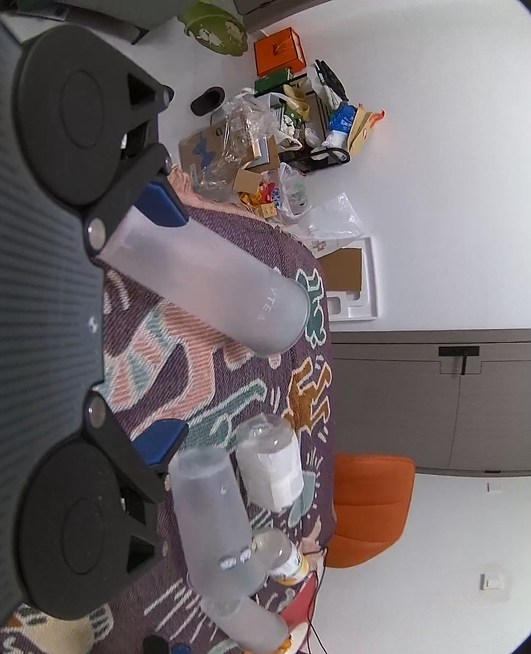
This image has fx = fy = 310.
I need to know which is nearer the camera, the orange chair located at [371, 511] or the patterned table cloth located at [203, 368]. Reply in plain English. The patterned table cloth sits closer.
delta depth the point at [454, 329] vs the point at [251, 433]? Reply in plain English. The point at [454, 329] sits 1.07 meters further back.
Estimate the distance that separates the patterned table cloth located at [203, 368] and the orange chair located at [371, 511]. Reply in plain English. Straight line: 0.84 meters.
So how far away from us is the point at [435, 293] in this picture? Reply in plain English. 1.41 meters or so.
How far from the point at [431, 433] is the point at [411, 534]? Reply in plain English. Close to 0.63 meters.
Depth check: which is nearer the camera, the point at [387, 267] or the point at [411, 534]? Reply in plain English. I'd say the point at [411, 534].
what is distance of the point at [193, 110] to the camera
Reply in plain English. The point at [193, 110] sits about 1.22 meters away.
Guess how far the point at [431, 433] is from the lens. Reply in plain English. 1.47 meters or so.
